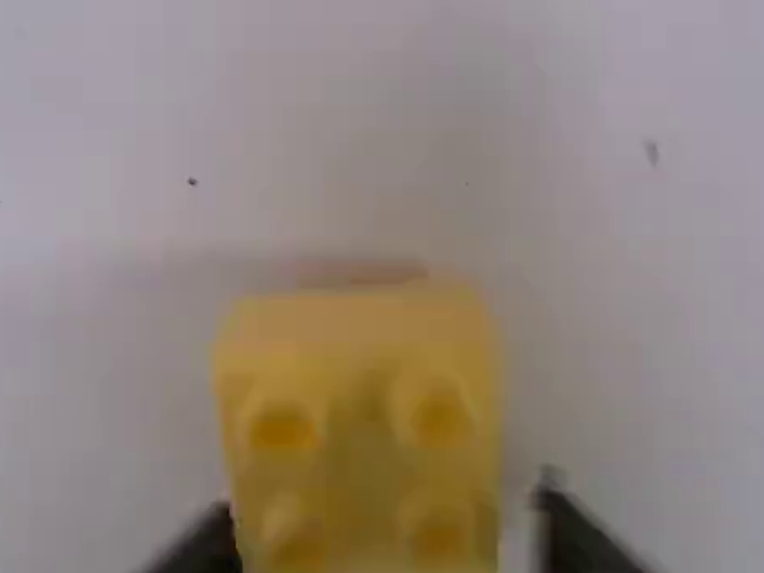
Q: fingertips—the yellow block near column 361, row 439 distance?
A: Approximately 3.0 cm.
